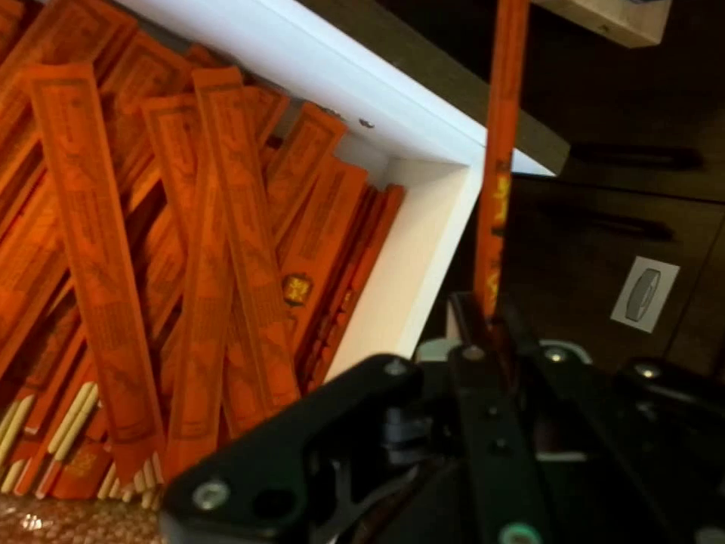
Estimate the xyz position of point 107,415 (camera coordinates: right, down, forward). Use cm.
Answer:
(-13.2, 7.4, 29.1)

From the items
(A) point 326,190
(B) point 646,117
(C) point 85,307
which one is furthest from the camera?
(B) point 646,117

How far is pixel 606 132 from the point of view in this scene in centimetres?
84.9

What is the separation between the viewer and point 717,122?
2.310 feet

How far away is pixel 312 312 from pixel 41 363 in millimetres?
142

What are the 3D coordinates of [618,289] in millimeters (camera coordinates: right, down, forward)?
(352, 24, 750)

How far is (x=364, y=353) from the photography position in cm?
33.1

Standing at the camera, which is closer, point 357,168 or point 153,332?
point 153,332

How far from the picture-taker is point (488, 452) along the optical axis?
0.09m

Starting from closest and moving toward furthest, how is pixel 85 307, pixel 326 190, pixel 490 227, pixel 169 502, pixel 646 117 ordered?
pixel 169 502
pixel 490 227
pixel 85 307
pixel 326 190
pixel 646 117

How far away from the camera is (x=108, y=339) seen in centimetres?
28.3

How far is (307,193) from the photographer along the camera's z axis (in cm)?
32.0

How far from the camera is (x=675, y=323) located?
672 mm

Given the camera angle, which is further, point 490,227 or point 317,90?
point 317,90

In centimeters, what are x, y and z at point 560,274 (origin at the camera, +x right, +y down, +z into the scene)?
(30.4, 0.4, 83.9)

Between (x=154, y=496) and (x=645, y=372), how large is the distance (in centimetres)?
29.5

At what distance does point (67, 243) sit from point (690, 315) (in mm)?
670

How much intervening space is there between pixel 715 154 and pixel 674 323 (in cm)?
22.4

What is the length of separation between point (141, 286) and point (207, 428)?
8.5 cm

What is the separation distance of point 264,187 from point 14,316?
0.441 ft

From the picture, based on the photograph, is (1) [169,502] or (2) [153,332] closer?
(1) [169,502]

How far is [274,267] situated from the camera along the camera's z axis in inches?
12.37

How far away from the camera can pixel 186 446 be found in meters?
0.30
